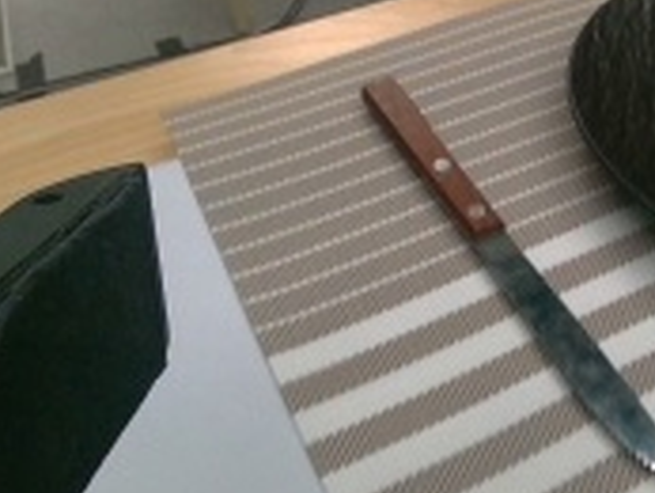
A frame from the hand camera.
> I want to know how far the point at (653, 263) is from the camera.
0.273 metres
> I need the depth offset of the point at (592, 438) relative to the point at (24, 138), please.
-0.165 metres
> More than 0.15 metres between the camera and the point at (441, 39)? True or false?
true
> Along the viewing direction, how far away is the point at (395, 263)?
0.291 metres
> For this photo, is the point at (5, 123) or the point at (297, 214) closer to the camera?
the point at (297, 214)
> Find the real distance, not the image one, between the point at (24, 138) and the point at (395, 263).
0.201 metres
